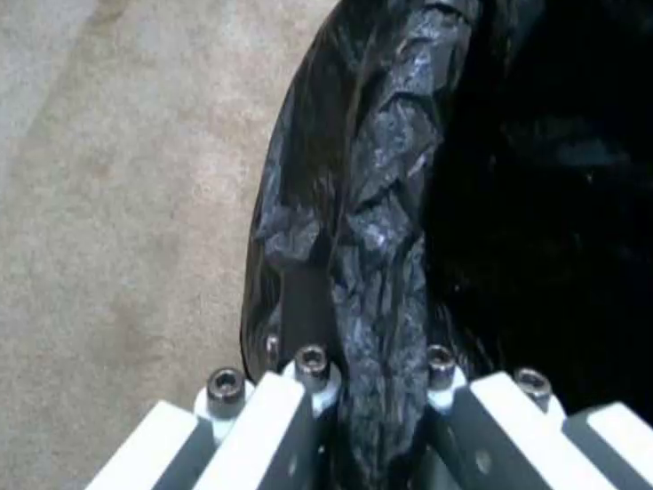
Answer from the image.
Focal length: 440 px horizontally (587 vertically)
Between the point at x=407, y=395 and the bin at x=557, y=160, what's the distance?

The straight-line distance between the point at x=407, y=395 and the bin at x=557, y=160 is 0.160 m.

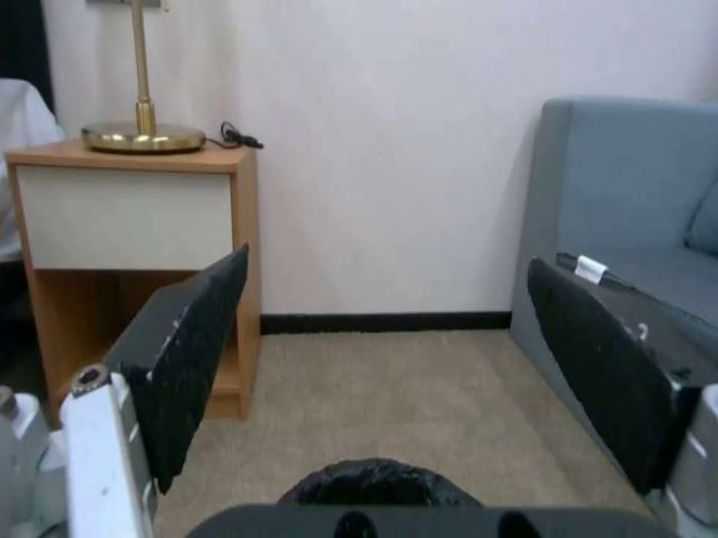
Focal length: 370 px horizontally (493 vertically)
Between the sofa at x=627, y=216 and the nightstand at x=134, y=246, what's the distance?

The straight-line distance between the sofa at x=627, y=216 and the nightstand at x=134, y=246 is 1.191 m.

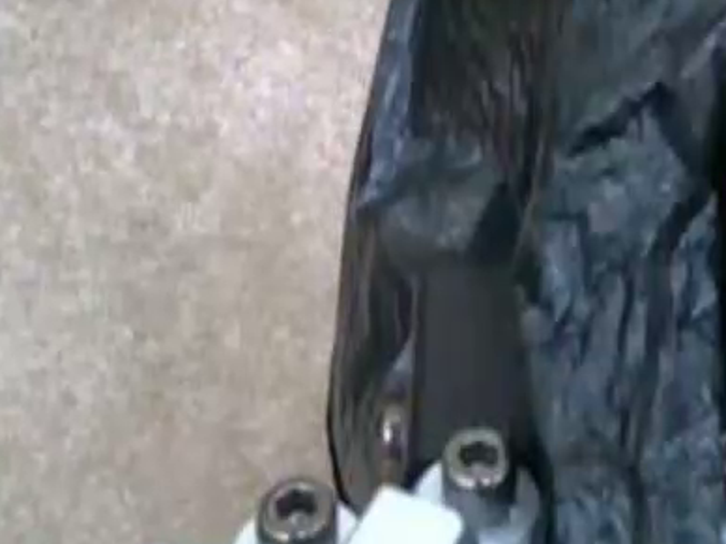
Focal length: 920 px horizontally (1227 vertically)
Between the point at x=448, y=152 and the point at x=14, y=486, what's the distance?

The straight-line distance between the point at x=448, y=152 and the point at x=14, y=486 is 0.364 m.

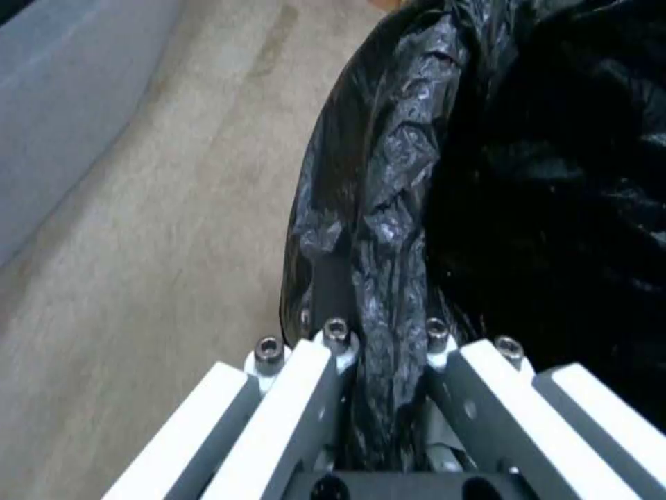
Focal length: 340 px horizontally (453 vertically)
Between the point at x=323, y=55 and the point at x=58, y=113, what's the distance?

The straight-line distance between the point at x=323, y=55 and the point at x=58, y=113 is 0.575 m.

